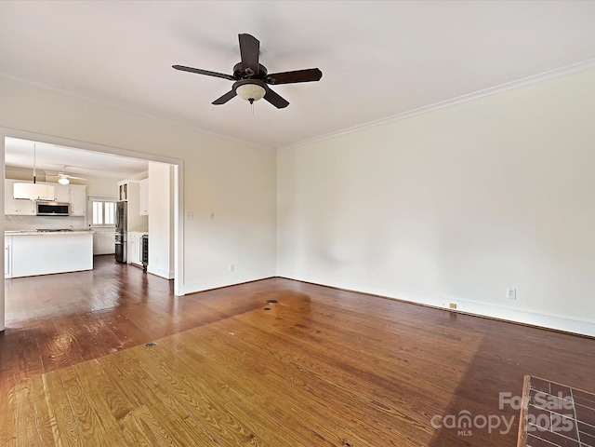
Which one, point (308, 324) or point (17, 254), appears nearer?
point (308, 324)

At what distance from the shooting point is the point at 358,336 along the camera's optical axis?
290 centimetres

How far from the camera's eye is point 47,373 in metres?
2.16

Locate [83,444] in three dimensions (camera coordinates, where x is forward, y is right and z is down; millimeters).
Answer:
(1479, -1160, 1196)

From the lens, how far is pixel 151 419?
5.48 ft

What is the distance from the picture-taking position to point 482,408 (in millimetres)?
1778

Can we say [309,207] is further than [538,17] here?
Yes

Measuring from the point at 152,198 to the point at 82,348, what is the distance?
4386 millimetres

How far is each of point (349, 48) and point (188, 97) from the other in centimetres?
208

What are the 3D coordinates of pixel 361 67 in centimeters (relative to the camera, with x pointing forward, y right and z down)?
(281, 65, -160)

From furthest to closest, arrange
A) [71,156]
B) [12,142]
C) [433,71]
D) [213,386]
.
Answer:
[71,156], [12,142], [433,71], [213,386]

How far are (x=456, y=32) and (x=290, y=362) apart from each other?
313 cm

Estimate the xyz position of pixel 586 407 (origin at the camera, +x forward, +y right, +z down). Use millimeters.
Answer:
(1783, 1885, 1199)

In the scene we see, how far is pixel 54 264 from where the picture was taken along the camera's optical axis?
20.3ft

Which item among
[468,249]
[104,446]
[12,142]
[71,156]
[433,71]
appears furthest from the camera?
[71,156]

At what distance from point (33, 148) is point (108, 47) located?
5036 millimetres

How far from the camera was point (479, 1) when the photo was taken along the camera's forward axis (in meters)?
1.97

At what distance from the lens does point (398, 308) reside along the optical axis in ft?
12.5

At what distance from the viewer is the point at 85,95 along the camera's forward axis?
133 inches

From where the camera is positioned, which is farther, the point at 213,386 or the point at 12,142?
the point at 12,142

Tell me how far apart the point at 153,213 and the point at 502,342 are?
6558 mm

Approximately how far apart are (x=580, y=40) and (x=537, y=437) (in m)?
3.17

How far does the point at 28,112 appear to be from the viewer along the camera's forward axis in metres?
3.06
